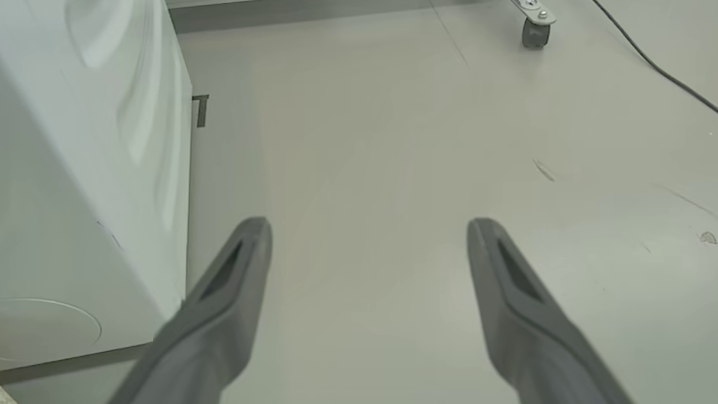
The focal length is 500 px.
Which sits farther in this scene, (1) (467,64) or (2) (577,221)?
(1) (467,64)

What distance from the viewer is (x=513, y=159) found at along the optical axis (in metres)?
0.671

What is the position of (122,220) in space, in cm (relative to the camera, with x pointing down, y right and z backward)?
(1.4, -18.3, -37.8)

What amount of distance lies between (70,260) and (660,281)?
0.562 m

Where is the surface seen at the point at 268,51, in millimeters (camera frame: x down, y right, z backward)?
(-267, -163, -891)

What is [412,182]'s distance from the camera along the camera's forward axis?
64.7cm

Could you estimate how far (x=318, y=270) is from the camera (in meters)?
0.554

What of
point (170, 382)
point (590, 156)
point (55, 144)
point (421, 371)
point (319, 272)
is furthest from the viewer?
point (590, 156)

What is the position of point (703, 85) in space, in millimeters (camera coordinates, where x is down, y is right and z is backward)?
(-179, 527, -773)

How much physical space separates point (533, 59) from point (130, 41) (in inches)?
24.40

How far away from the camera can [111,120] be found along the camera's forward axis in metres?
0.398

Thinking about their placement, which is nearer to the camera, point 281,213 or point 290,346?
point 290,346

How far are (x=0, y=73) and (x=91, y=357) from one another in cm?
32.9

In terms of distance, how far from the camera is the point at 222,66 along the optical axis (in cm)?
86.0

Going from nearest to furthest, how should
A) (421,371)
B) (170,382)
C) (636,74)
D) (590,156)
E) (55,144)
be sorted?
1. (170,382)
2. (55,144)
3. (421,371)
4. (590,156)
5. (636,74)

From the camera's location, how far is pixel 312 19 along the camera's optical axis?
96.7 cm

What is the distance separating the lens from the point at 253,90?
0.808 meters

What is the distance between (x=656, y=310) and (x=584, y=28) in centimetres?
58.4

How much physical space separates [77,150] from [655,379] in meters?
0.516

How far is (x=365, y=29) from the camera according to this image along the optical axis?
0.931m

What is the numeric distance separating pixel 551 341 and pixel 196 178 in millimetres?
642

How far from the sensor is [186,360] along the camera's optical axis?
7.3 cm

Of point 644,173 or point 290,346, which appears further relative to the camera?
point 644,173
